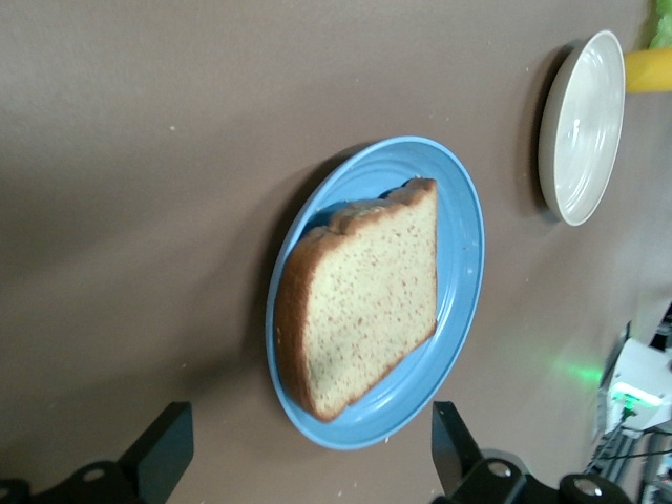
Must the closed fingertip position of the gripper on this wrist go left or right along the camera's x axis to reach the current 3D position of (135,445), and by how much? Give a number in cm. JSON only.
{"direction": "left", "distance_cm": 4.9}

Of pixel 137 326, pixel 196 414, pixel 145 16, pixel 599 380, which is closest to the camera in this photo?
pixel 145 16

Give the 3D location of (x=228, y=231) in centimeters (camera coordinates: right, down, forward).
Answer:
(-5.4, -1.2, 19.8)

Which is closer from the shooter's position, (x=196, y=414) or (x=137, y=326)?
(x=137, y=326)

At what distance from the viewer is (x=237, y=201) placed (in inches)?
7.78

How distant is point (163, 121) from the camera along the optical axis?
0.548 feet

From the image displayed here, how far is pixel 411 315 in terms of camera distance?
0.895 ft

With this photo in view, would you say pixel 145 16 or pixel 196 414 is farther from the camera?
pixel 196 414

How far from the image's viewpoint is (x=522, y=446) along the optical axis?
0.57 m

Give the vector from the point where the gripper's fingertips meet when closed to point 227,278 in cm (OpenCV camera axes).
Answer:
(-4.5, -5.1, 3.8)

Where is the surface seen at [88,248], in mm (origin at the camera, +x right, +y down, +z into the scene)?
(-98, -3, 157)

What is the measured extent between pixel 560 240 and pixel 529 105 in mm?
204

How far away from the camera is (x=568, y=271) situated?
0.56 metres

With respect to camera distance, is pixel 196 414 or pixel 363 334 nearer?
pixel 196 414

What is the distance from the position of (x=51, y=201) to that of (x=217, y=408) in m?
0.13

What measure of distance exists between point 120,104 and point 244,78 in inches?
2.24

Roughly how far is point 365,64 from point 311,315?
150 millimetres

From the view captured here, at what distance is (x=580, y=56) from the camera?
1.263 ft

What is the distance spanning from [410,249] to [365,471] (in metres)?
0.19

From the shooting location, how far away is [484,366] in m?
0.43

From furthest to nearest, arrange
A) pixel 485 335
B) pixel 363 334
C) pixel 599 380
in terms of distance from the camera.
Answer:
pixel 599 380 → pixel 485 335 → pixel 363 334

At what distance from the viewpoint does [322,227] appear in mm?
206

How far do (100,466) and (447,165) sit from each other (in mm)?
245

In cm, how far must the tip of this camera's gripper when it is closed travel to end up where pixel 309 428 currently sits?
7.7

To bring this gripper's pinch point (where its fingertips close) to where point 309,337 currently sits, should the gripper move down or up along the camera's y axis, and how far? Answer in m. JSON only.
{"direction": "up", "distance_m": 0.024}

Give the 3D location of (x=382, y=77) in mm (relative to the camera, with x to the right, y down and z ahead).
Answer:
(26, -110, 247)

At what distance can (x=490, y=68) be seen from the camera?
1.074 feet
